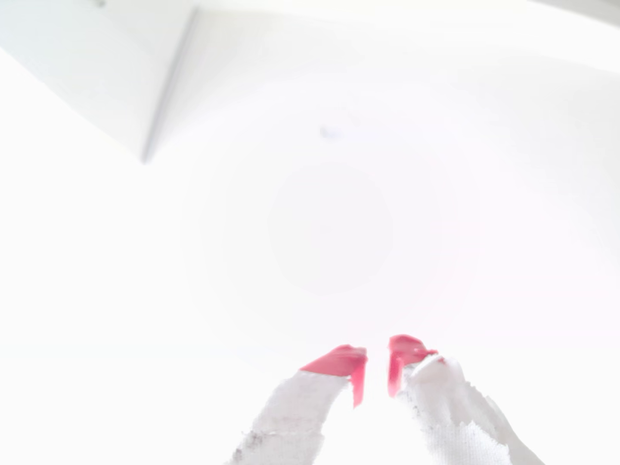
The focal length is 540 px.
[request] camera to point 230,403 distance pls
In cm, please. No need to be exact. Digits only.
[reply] 20
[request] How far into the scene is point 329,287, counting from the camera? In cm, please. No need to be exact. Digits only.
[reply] 20
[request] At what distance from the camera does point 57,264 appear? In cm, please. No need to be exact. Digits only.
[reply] 21
